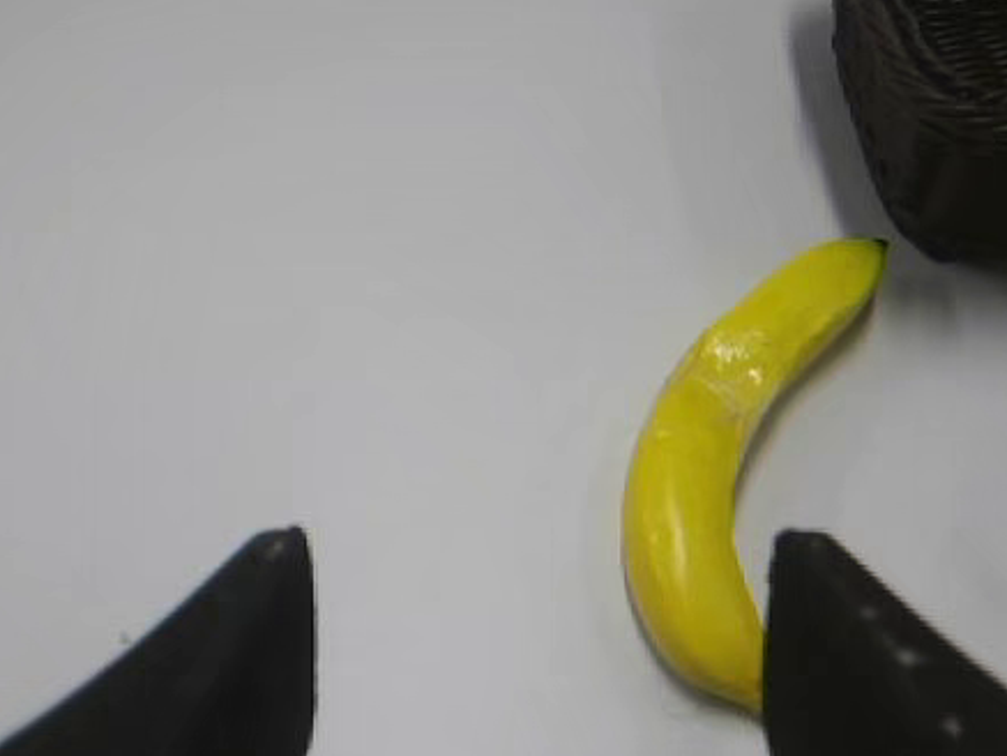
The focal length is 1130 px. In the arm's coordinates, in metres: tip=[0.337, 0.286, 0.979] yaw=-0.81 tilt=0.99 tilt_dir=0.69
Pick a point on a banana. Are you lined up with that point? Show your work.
Banana: at (722, 459)
Going straight down, the gripper lands: below the picture
Gap right in the picture ≈ 0.084 m
Gap up in the picture ≈ 0.132 m
Picture right, in the arm's axes = (cos(yaw), sin(yaw)) = (cos(-0.81), sin(-0.81)) = (0.689, -0.724)
Picture up, in the arm's axes = (-sin(yaw), cos(yaw)) = (0.724, 0.689)
Move = gap right × picture right + gap up × picture up = 0.084 × (0.689, -0.724) + 0.132 × (0.724, 0.689) = (0.153, 0.030) m
Target = tip + move = (0.337, 0.286) + (0.153, 0.030) = (0.490, 0.316) m
Length of the move = √(0.153² + 0.030²) = 0.156 m
Lined up (within 0.02 m)? 0.156 ≥ 0.02, so no
